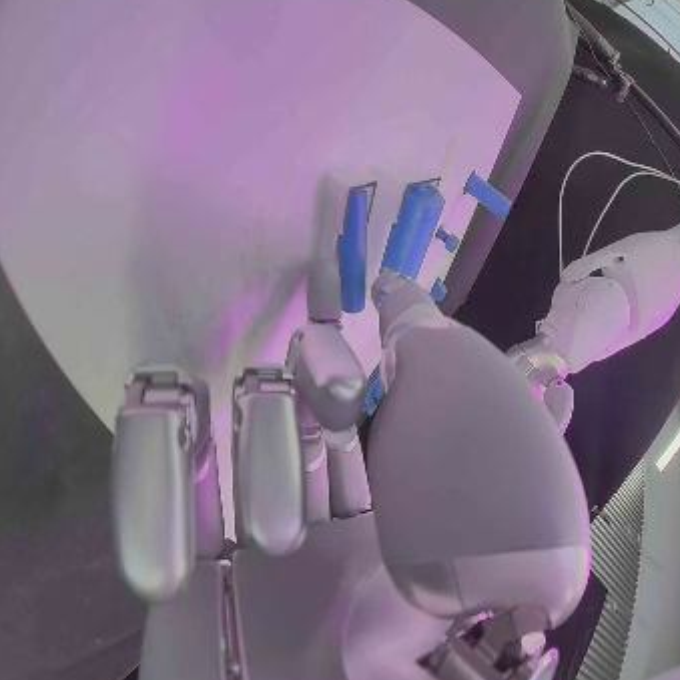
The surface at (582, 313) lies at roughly 0.255 meters from the camera.
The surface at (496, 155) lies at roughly 0.244 meters from the camera.
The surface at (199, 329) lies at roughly 0.099 meters from the camera.
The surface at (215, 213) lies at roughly 0.079 meters from the camera.
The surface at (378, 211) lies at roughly 0.124 meters from the camera.
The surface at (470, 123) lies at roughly 0.165 meters from the camera.
